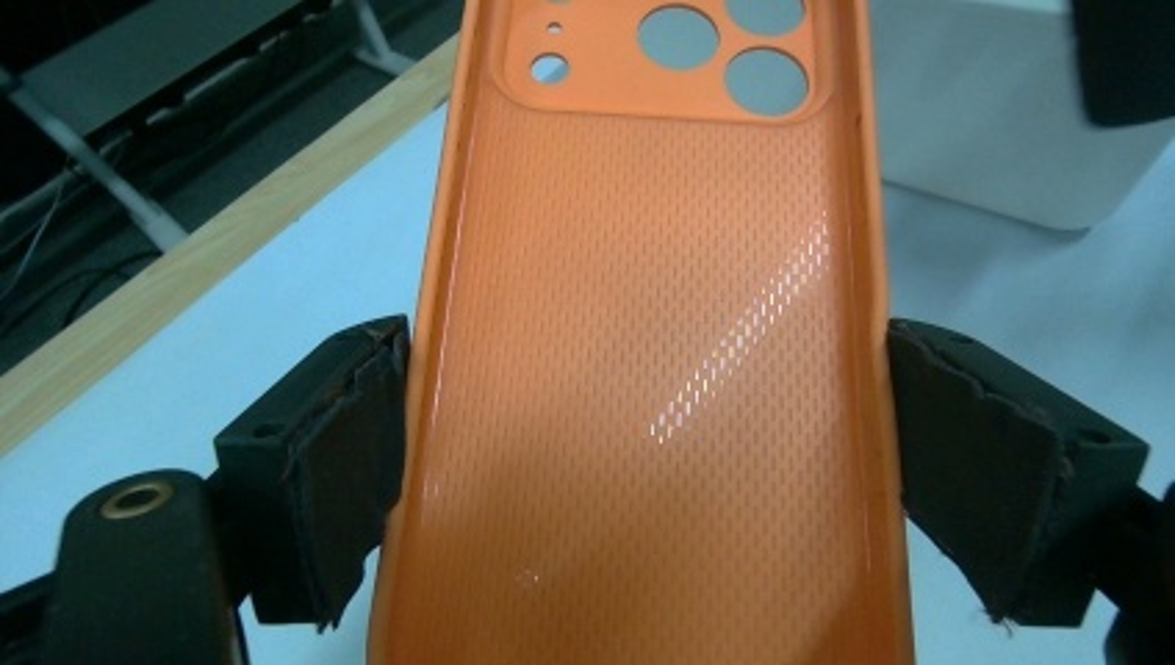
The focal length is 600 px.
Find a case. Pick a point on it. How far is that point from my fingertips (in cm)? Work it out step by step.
Where the fingertips would meet: pixel (638, 373), depth ≈ 11.4 cm
Case: pixel (644, 344), depth ≈ 9.5 cm
Forward = object depth - fingertip depth = 9.5 - 11.4 = -1.9 cm
Right of the fingertips ≈ -0.1 cm
Down from the fingertips ≈ -0.6 cm
Straight-line distance = √(forward² + right² + down²) = √((-1.9)² + (-0.1)² + (-0.6)²) = 2.0 cm
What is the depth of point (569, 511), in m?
0.089
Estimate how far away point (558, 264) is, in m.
0.098
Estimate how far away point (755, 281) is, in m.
0.097
